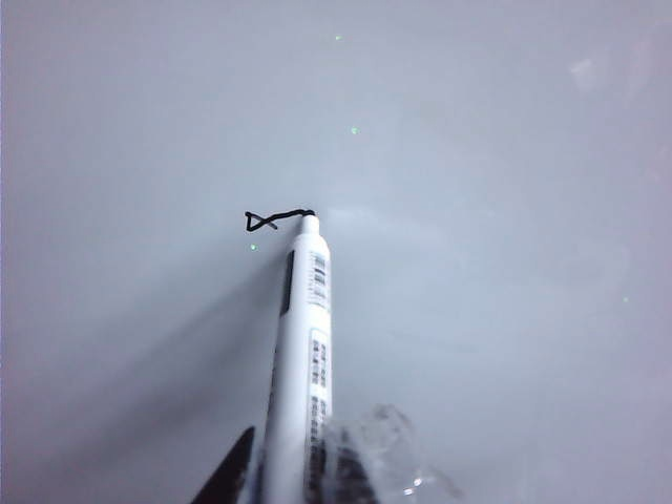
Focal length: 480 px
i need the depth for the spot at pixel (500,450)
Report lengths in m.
0.188
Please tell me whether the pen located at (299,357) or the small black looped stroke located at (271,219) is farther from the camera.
small black looped stroke
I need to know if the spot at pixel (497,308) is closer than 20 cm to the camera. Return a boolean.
True
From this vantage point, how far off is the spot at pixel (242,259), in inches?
7.6
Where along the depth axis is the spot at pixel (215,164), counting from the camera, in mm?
186
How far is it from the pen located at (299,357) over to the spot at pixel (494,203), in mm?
90
